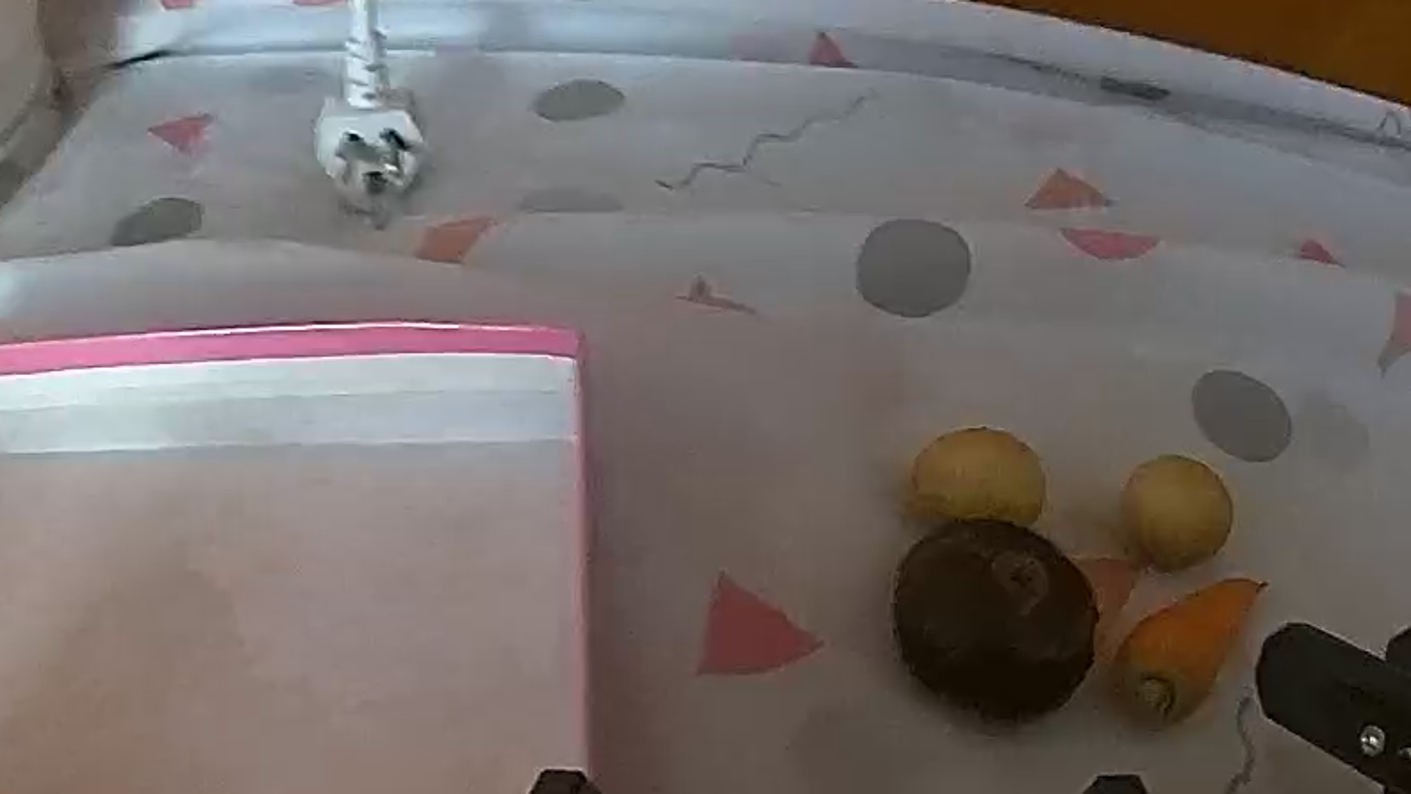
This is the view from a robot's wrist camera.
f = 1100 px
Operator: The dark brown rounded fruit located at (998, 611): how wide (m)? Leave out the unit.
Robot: 0.043
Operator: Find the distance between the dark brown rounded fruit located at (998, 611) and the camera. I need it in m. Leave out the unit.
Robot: 0.207
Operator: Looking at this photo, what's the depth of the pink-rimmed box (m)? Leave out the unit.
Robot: 0.194
